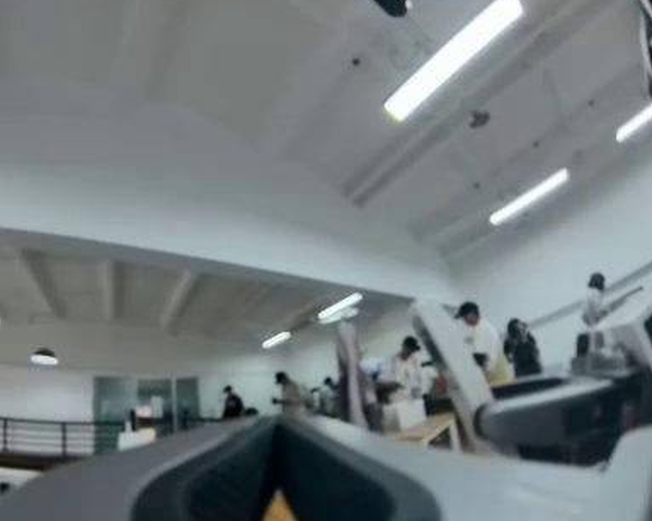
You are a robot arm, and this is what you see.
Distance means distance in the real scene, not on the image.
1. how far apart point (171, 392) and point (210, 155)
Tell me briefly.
About 6.85 m.
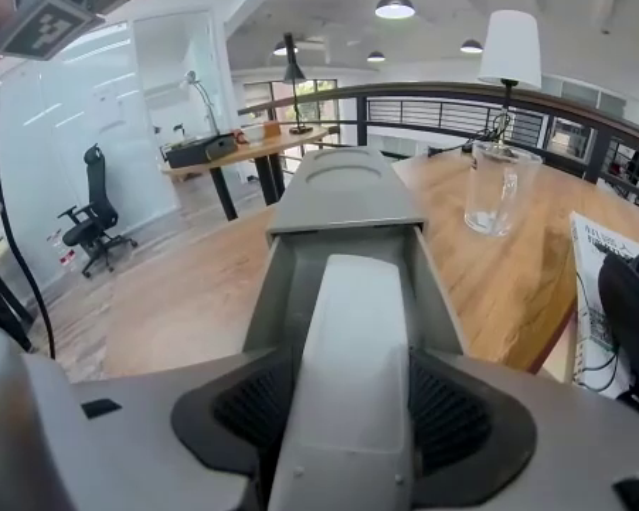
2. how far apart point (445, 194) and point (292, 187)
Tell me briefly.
About 0.25 m.
